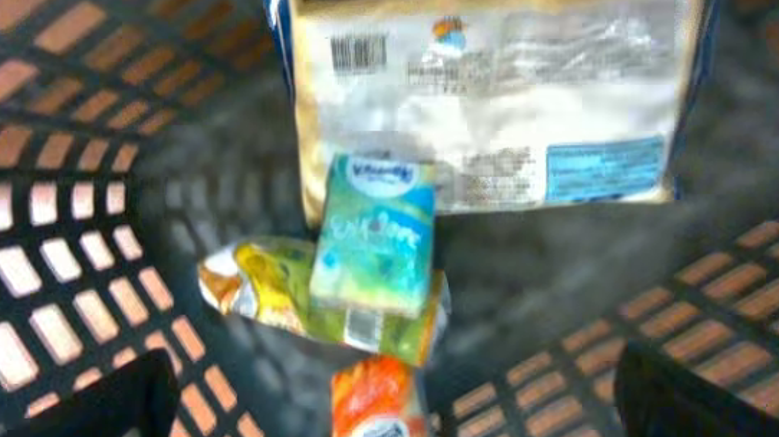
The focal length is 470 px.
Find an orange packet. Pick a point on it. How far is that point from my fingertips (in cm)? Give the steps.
Where the fingertips would meet: pixel (395, 372), depth ≈ 9.5 cm
Orange packet: pixel (380, 427), depth ≈ 23.8 cm
Ahead = object depth − fingertip depth = 23.8 − 9.5 = 14.3 cm
Right of the fingertips ≈ -0.9 cm
Down from the fingertips ≈ 7.9 cm
Straight-line distance = √(ahead² + right² + down²) = √(14.3² + (-0.9)² + 7.9²) = 16.4 cm
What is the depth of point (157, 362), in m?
0.088
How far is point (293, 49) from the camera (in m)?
0.222
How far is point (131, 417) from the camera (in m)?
0.080
